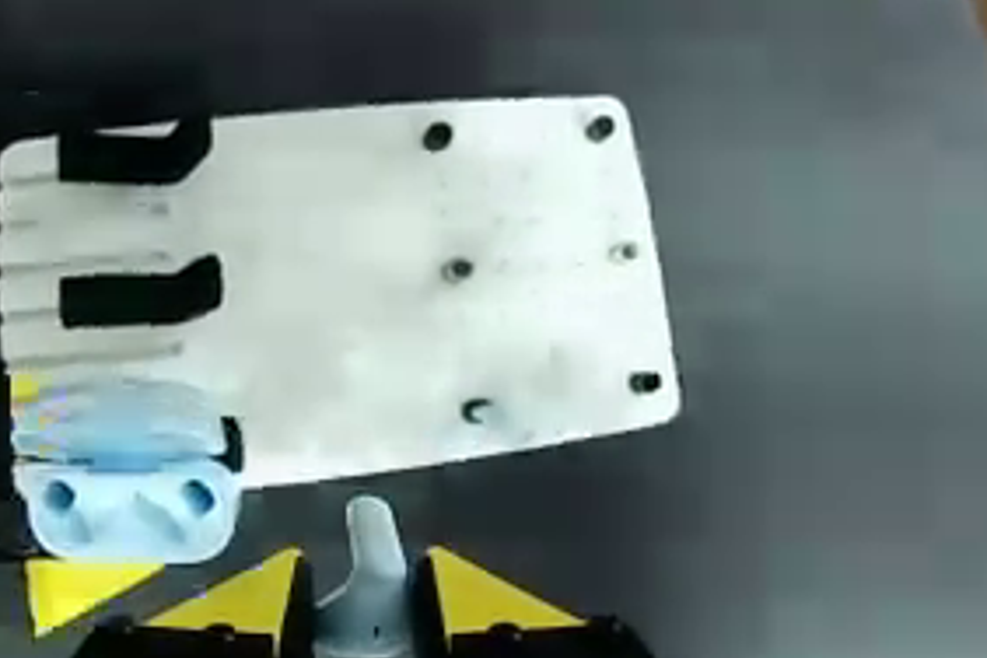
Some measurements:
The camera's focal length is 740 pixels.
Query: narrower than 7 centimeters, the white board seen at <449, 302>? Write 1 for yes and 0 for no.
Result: 0
